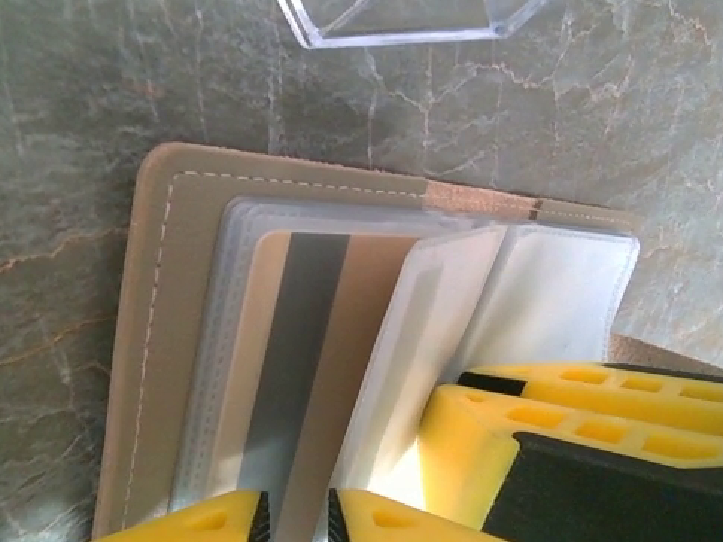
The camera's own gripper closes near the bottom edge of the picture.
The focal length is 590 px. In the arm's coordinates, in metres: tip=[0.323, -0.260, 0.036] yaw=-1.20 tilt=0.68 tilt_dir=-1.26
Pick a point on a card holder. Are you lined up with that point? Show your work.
Card holder: at (152, 343)
Where the gripper would land if lowered vertically: (248, 467)
Offset right in the picture ≈ -0.013 m
Offset up in the picture ≈ 0.028 m
Picture right, in the arm's axes = (cos(yaw), sin(yaw)) = (cos(-1.20), sin(-1.20)) = (0.362, -0.932)
Picture up, in the arm's axes = (-sin(yaw), cos(yaw)) = (0.932, 0.362)
Move = offset right · picture right + offset up · picture up = -0.013 · (0.362, -0.932) + 0.028 · (0.932, 0.362) = (0.021, 0.022) m
Target = tip + move = (0.323, -0.260) + (0.021, 0.022) = (0.344, -0.238) m
Distance to move = √(0.021² + 0.022²) = 0.030 m
Lined up (within 0.02 m)? 0.030 ≥ 0.02, so no
